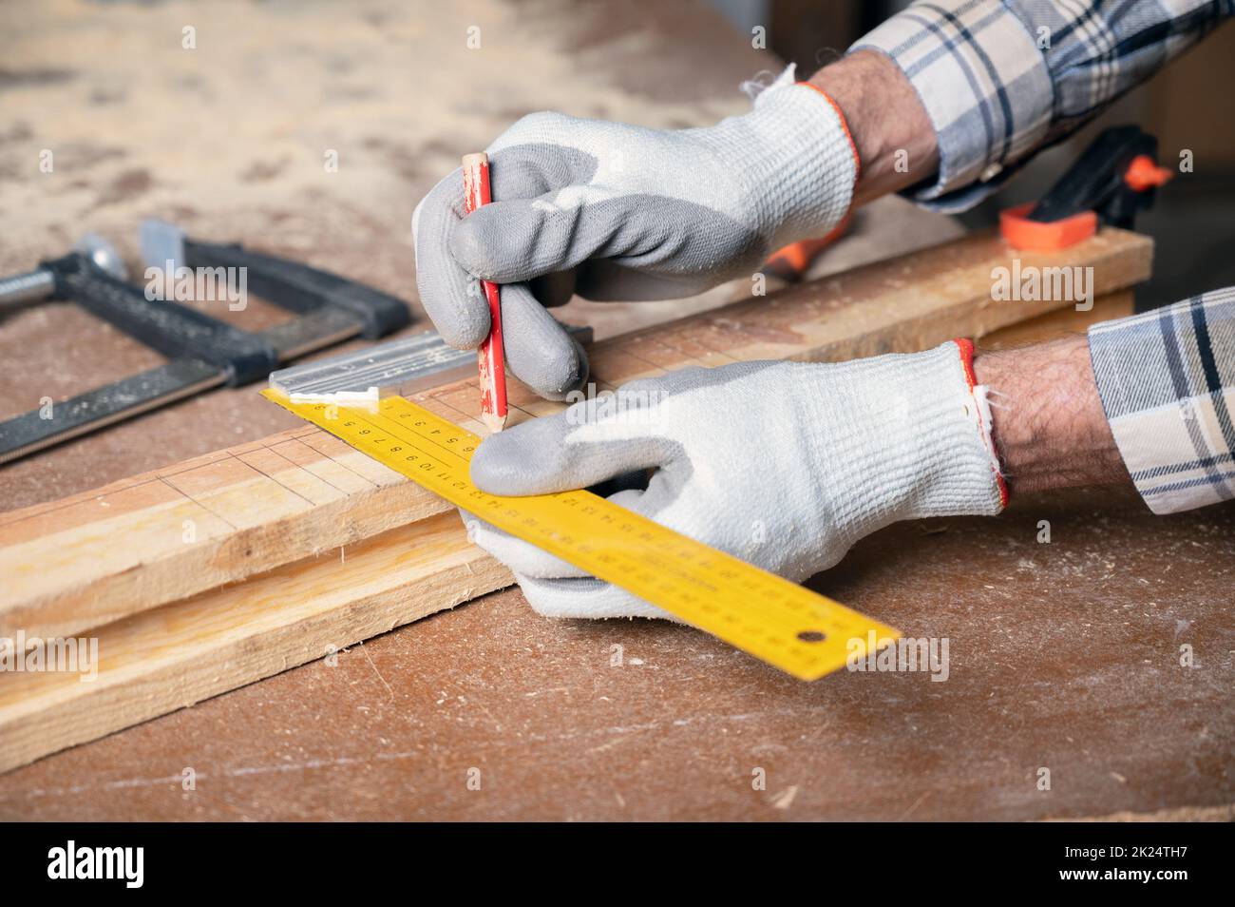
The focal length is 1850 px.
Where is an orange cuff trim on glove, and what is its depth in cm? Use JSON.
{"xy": [986, 429], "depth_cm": 70.7}
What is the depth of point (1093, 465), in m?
0.719
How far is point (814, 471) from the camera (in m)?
0.694
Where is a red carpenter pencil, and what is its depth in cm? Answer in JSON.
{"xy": [493, 297], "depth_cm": 72.9}
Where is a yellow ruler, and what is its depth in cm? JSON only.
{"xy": [613, 544], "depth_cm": 65.3}
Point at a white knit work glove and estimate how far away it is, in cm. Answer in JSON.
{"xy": [752, 464], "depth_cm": 68.0}
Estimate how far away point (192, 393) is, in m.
0.908
